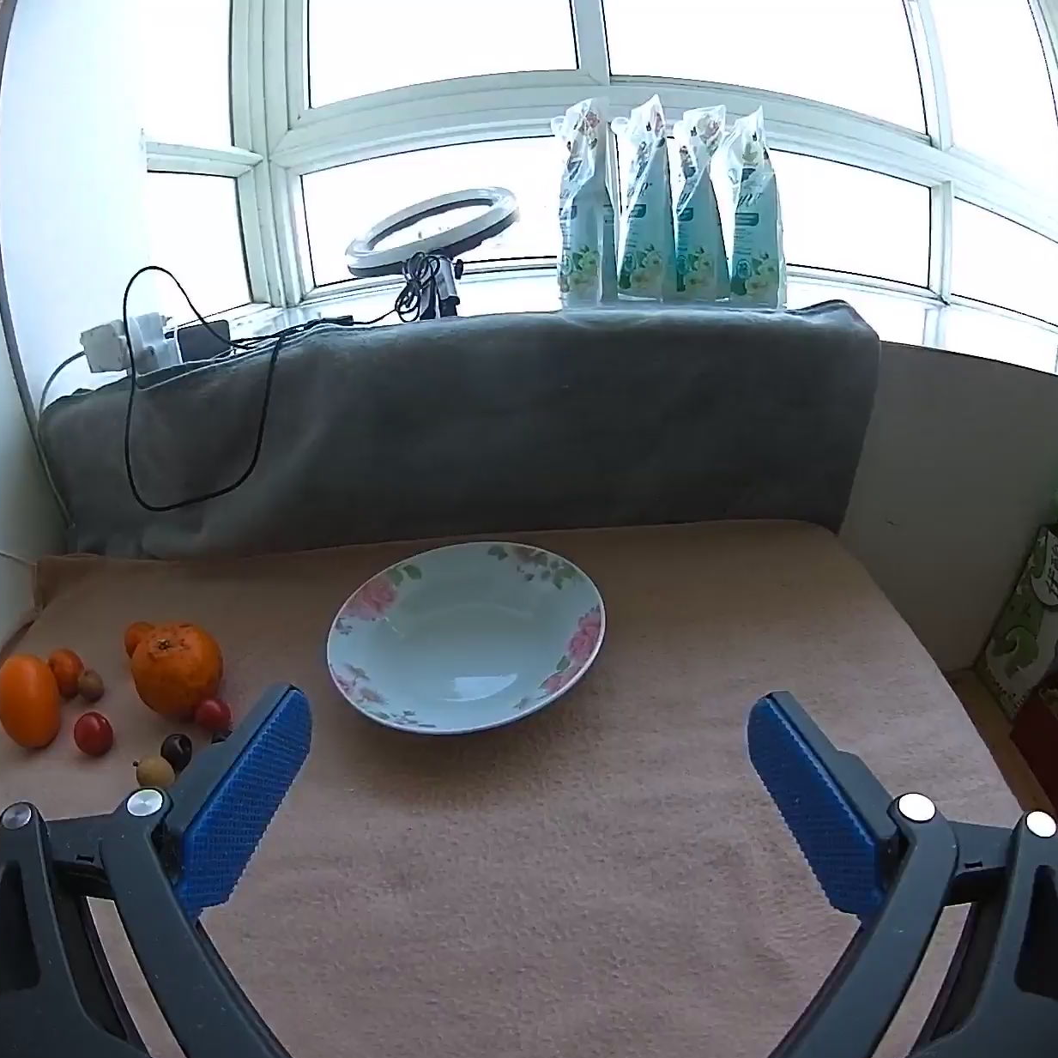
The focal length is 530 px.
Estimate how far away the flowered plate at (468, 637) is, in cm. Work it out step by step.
Physical span ≈ 17.5 cm
Edges: (329, 664), (603, 609)
Apparent span = sqrt((603 - 329)^2 + (664 - 609)^2) = 279 px
Distance from the camera = focal length * physical span / apparent span = 530 * 17.5 / 279 = 33.2 cm
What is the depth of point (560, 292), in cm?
51.9
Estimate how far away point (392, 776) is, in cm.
26.4
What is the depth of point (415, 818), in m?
0.24
